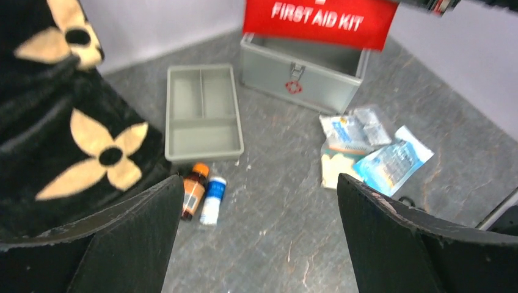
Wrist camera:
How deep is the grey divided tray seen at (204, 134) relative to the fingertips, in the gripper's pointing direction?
about 28.7cm
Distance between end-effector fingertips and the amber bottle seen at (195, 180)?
about 33.1cm
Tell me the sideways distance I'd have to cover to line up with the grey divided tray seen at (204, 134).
left 11.7cm
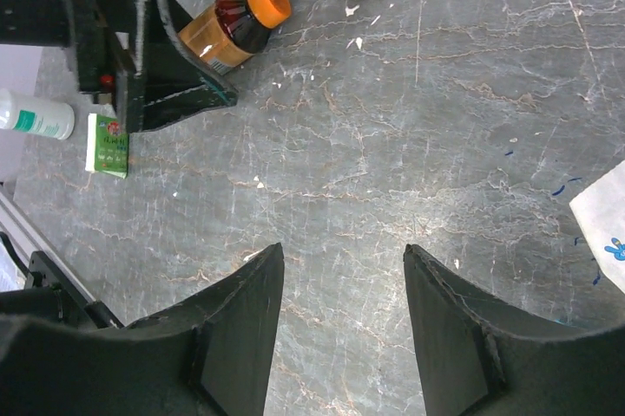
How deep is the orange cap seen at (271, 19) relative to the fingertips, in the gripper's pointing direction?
about 18.9cm
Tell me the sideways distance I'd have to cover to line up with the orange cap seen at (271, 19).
left 5.2cm
